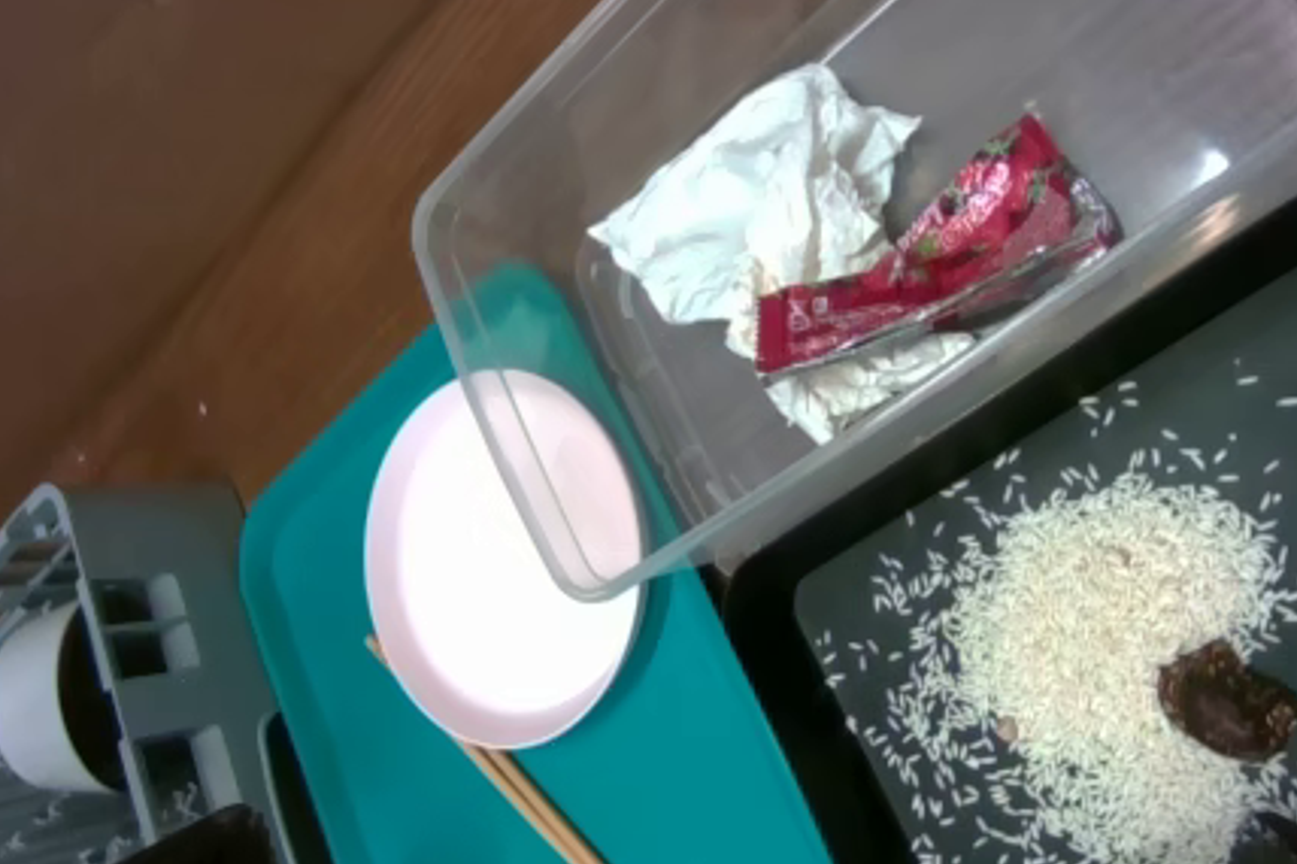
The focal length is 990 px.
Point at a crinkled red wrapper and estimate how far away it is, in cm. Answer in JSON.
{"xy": [1019, 216], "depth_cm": 35.1}
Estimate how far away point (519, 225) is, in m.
0.423
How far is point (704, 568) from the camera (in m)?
0.444
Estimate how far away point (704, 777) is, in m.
0.443
